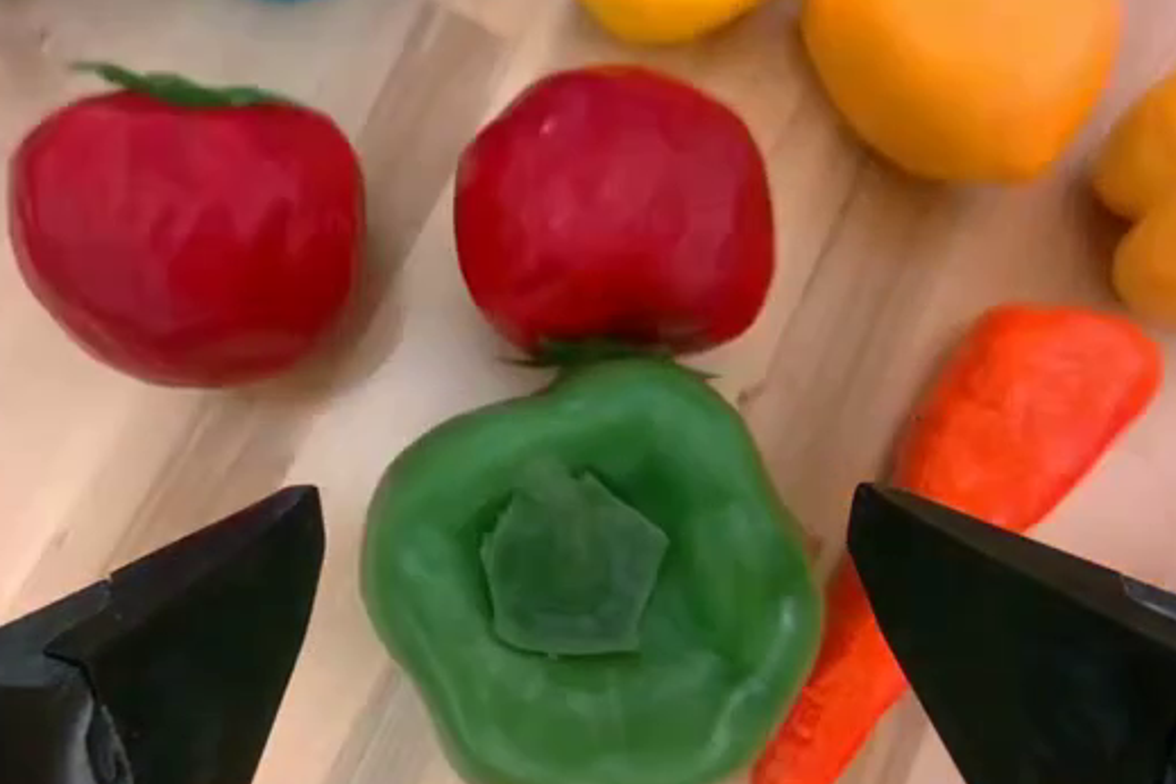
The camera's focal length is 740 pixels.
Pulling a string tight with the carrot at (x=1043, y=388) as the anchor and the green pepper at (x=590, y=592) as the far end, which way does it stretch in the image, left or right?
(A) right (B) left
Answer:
B
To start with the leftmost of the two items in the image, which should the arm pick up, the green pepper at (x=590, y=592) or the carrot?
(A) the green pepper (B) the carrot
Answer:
A
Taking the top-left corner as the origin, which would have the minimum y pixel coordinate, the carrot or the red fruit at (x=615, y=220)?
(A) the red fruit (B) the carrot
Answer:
A
